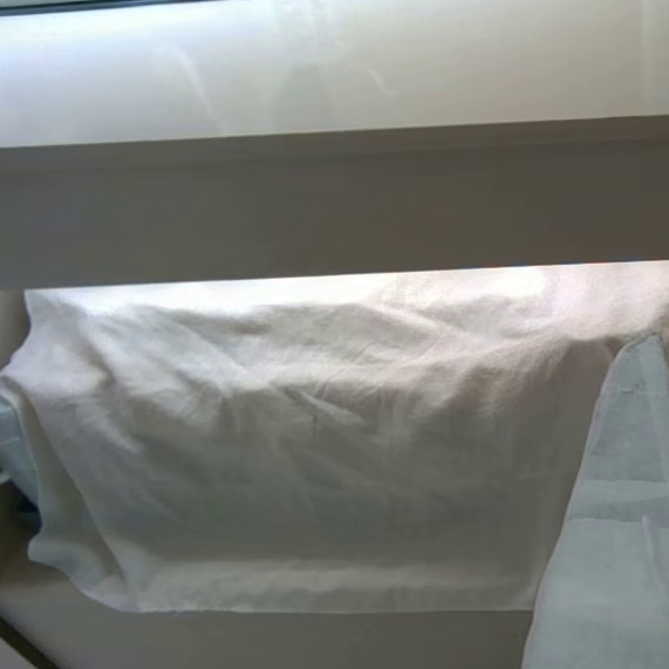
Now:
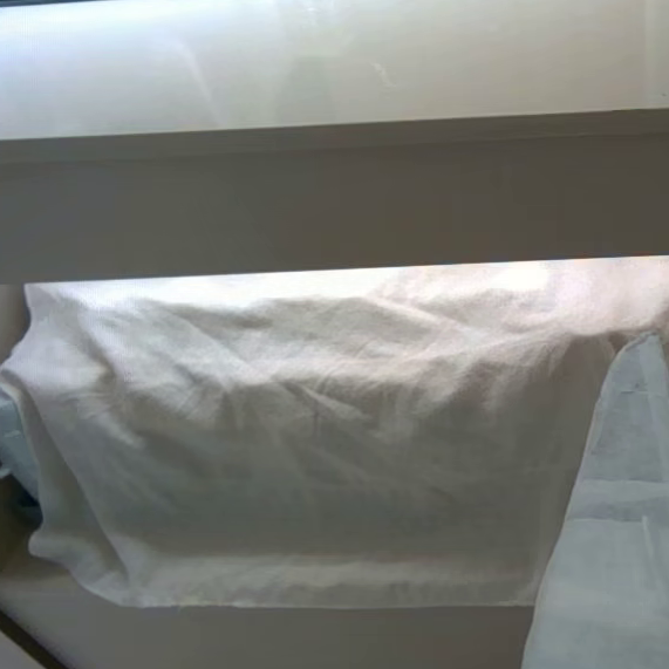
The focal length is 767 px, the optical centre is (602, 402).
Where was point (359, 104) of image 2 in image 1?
[356, 112]
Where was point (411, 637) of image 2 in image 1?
[410, 642]
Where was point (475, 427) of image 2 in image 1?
[472, 431]
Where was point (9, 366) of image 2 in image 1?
[9, 372]
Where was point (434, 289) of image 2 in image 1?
[431, 295]
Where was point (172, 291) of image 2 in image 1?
[171, 297]
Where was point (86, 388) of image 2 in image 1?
[85, 394]
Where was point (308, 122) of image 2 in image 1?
[306, 129]
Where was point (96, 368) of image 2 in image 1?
[95, 374]
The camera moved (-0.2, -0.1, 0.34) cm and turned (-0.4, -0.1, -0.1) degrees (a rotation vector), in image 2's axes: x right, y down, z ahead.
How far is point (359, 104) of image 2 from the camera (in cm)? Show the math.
In image 1: (356, 112)
Lens distortion: small
With the camera's turn undone = (356, 112) rotated by (0.4, 0.1, 0.1) degrees = (357, 106)
Disparity in x = 357 - 359 = -2 px, too small to triangulate
Estimated depth ~ 46.7 cm
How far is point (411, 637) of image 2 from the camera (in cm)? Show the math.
In image 1: (410, 642)
Lens distortion: small
With the camera's turn undone = (410, 642) rotated by (0.4, 0.1, 0.1) degrees = (411, 636)
Disparity in y = 636 - 637 = -1 px, too small to triangulate
Estimated depth ~ 86.9 cm
